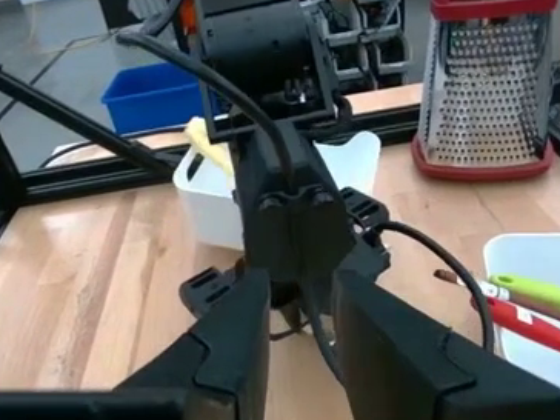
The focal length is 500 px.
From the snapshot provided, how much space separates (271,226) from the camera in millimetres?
267

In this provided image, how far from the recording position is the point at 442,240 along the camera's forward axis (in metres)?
0.524

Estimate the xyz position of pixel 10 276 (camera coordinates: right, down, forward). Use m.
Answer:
(-0.328, 0.080, 0.581)

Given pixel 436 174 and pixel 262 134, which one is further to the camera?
pixel 436 174

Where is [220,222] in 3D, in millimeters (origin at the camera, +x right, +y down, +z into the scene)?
(-60, 12, 492)

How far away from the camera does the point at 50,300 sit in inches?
21.08

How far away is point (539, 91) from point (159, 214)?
1.527 ft

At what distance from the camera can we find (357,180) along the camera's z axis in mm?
512

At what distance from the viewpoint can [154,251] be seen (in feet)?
1.906

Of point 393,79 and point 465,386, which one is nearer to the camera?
point 465,386

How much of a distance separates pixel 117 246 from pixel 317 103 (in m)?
0.385

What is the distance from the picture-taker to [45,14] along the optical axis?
4.858 m

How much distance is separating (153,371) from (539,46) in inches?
22.21

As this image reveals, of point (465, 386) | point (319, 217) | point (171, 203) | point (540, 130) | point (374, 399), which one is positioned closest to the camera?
point (465, 386)

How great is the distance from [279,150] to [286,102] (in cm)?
4.7

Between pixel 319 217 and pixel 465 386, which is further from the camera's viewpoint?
pixel 319 217

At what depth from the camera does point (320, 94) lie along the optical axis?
1.007 ft

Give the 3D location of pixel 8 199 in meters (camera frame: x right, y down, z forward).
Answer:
(-0.395, -0.016, 0.696)

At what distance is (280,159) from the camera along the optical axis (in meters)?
0.274

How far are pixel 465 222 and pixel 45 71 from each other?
4182 millimetres

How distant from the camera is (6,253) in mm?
621

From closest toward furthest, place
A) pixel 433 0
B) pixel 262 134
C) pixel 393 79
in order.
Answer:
1. pixel 262 134
2. pixel 433 0
3. pixel 393 79

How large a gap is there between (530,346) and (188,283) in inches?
9.81
